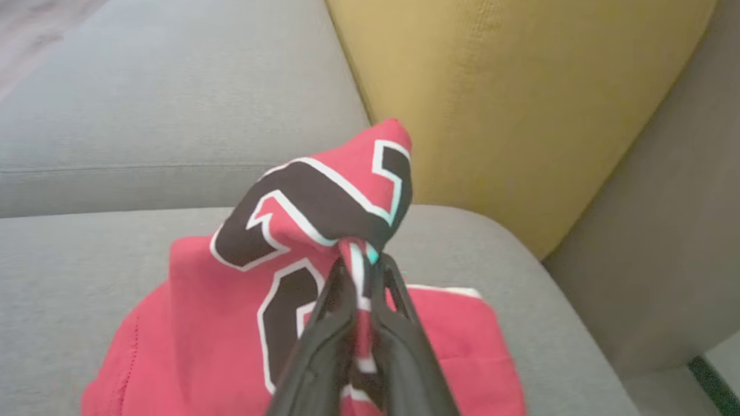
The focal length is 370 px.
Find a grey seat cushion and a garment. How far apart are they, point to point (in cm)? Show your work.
Grey seat cushion: pixel (196, 87), depth ≈ 51.8 cm
Garment: pixel (176, 399), depth ≈ 17.8 cm
Gap in the image plane ≈ 32.6 cm
Depth gap = 51.8 − 17.8 = 34.0 cm
Total distance = √(gap in the image plane² + depth gap²) = √(32.6² + 34.0²) = 47.1 cm
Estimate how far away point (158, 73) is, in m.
0.530
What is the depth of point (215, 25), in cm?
69.2
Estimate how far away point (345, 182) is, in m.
0.106
